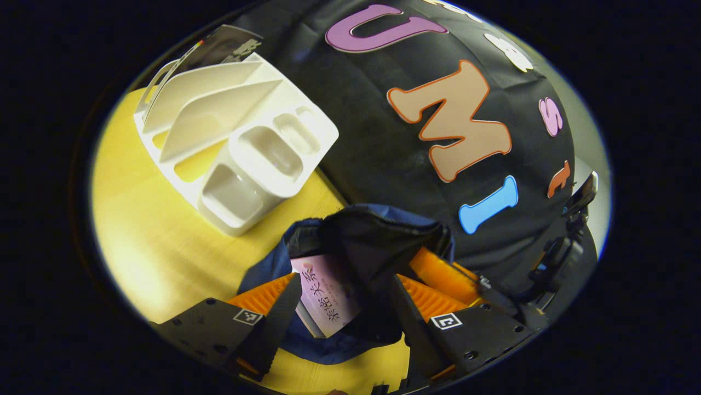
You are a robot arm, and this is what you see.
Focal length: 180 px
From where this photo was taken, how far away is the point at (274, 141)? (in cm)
I'd say 18.9 centimetres.
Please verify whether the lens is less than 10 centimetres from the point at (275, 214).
No
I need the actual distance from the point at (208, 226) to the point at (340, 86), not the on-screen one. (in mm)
They're about 442 millimetres apart.
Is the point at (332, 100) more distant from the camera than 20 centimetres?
Yes
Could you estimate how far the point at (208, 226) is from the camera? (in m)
It's 0.178 metres away.
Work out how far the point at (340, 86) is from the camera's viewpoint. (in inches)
14.1 inches, roughly.
